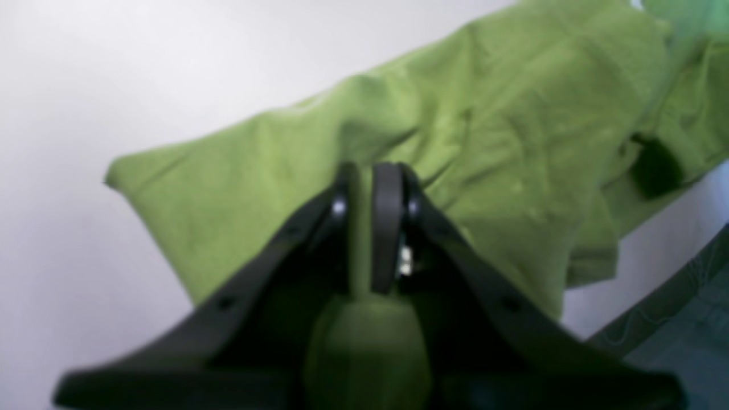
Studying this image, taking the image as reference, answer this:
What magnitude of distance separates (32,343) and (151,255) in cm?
5.1

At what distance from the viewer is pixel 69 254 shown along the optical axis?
11.0cm

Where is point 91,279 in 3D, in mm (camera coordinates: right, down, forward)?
(-103, 26, 113)

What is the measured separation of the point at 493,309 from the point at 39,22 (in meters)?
0.161

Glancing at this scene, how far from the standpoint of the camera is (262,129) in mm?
112

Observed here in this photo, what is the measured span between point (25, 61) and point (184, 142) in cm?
5.4

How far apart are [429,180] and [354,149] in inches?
1.31

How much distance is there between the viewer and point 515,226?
0.117 m

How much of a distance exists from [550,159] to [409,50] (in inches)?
2.85

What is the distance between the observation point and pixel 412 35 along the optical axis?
0.436ft

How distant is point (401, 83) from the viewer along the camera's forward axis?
0.400 ft

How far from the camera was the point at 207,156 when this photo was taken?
4.19 inches

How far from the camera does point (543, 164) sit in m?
0.120

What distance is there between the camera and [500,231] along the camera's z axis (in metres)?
0.119

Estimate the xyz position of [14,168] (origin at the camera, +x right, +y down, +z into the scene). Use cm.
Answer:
(-12.1, -1.4, 10.2)

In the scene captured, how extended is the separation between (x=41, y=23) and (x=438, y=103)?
140mm

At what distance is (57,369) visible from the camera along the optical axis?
0.114 m

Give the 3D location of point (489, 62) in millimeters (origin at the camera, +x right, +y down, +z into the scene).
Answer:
(46, -56, 119)
